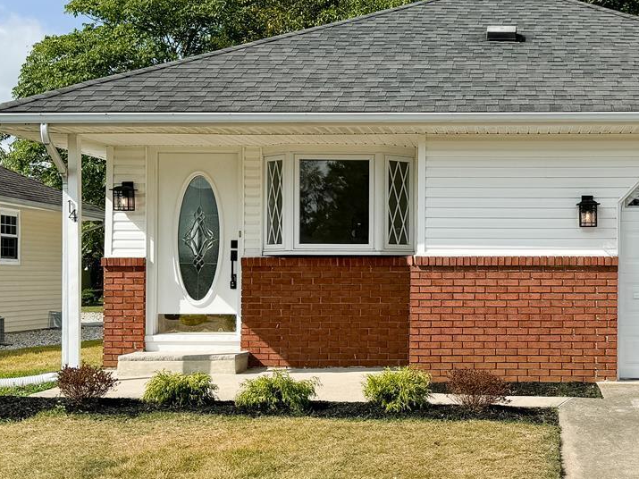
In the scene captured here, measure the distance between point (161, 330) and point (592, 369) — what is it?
16.7ft

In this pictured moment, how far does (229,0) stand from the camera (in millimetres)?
32801

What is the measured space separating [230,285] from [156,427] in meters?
3.27

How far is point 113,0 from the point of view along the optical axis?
33.3m

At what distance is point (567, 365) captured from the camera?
329 inches

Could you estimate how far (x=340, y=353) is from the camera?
9.69m

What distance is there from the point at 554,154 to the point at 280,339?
12.7ft

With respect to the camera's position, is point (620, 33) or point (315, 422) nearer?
point (315, 422)

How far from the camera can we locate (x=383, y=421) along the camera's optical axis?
22.5 ft

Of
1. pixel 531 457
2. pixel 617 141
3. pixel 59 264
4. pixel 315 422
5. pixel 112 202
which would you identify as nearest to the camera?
pixel 531 457

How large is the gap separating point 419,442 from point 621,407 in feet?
7.38

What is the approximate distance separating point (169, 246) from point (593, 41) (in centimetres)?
587

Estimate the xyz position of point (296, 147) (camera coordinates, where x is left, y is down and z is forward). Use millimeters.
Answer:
(257, -1077, 9652)

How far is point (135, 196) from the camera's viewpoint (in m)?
9.96

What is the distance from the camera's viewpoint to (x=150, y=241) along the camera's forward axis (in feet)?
32.7

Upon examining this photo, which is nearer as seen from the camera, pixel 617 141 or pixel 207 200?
pixel 617 141

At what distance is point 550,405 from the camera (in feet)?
23.9

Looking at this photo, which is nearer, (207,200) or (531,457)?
(531,457)

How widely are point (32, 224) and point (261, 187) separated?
10.7 m

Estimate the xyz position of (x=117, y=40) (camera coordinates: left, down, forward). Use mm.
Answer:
(7645, -7621, 32343)

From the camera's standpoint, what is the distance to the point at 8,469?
18.8ft

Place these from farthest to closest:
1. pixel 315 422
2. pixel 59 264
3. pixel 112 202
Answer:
pixel 59 264 > pixel 112 202 > pixel 315 422

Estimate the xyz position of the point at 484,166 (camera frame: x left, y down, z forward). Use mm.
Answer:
(-1788, -787, 8600)
